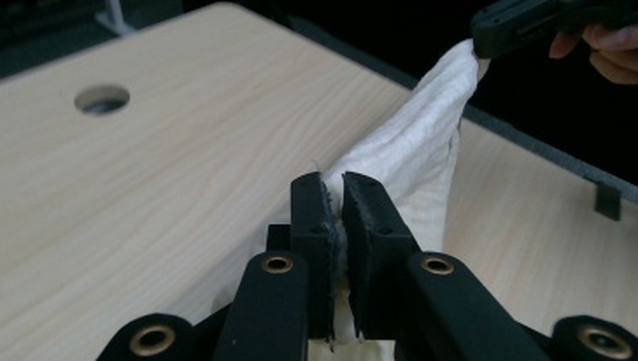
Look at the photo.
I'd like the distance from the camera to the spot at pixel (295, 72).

43.9 cm

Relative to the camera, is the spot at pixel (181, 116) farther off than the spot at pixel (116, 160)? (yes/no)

Yes

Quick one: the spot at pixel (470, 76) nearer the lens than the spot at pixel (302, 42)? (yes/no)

Yes

